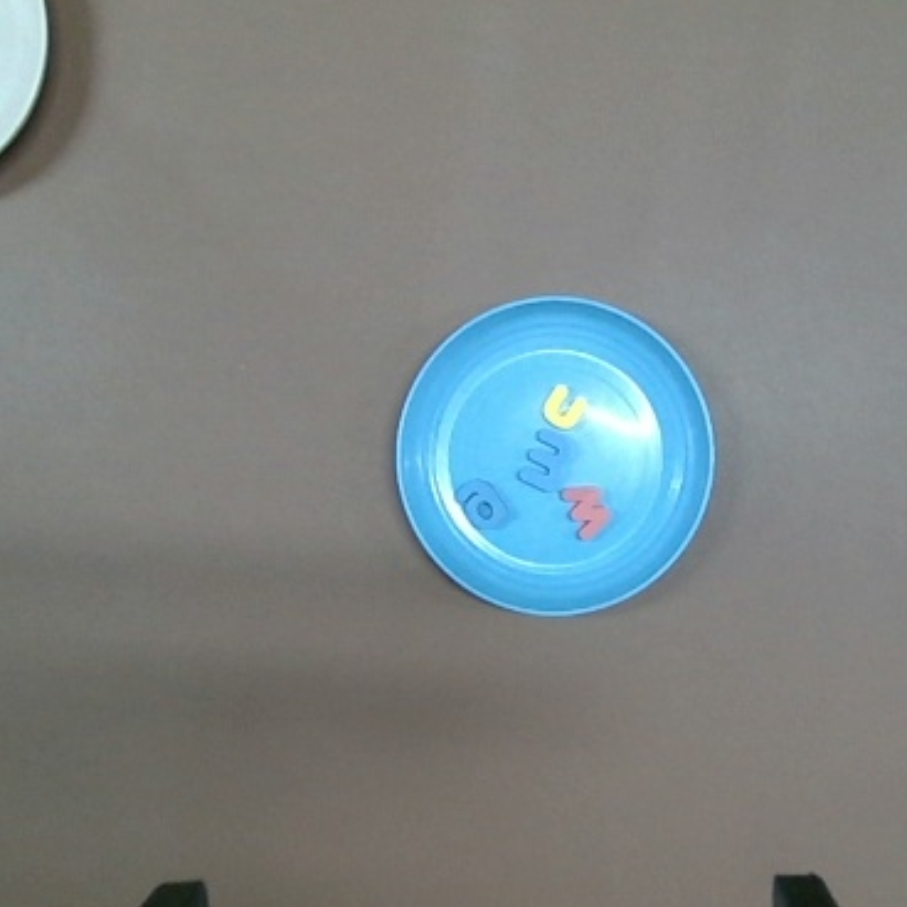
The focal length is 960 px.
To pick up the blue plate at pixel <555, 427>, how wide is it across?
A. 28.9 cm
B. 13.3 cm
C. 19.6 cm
C

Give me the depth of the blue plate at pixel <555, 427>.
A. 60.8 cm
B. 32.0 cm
A

